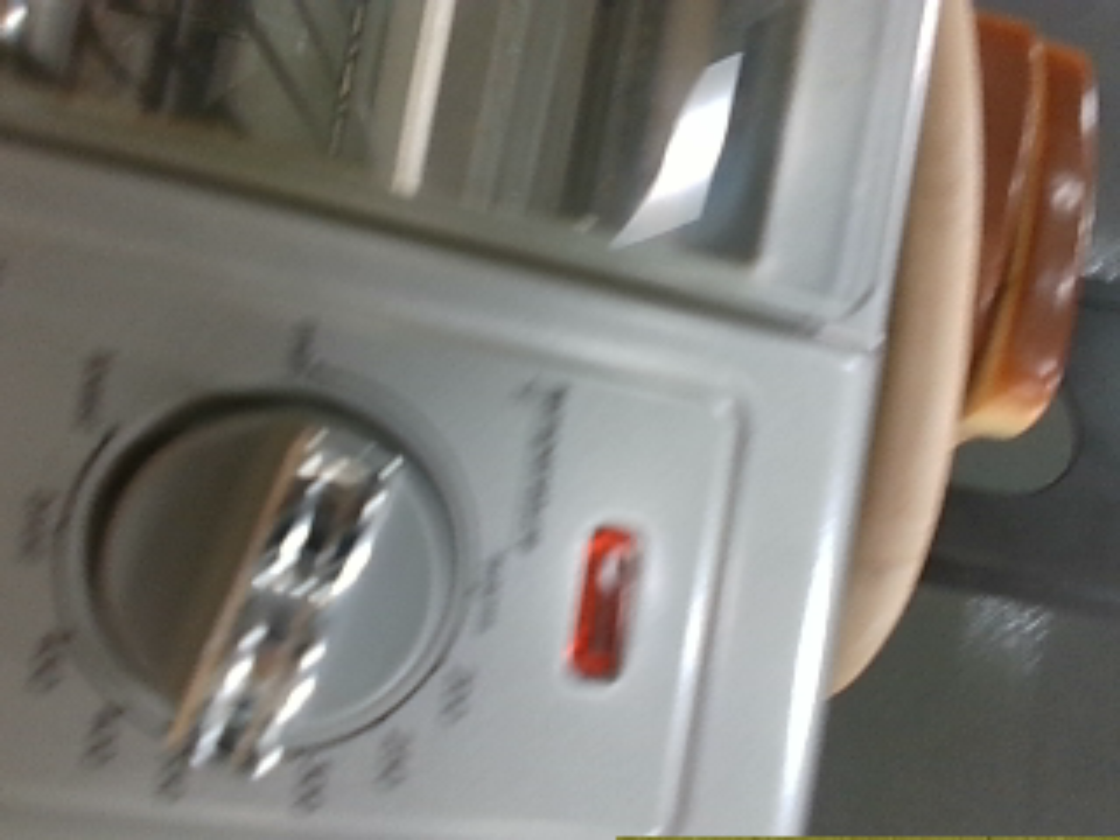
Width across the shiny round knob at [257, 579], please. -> 3.9 centimeters.
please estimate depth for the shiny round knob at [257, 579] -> 9.7 centimeters.
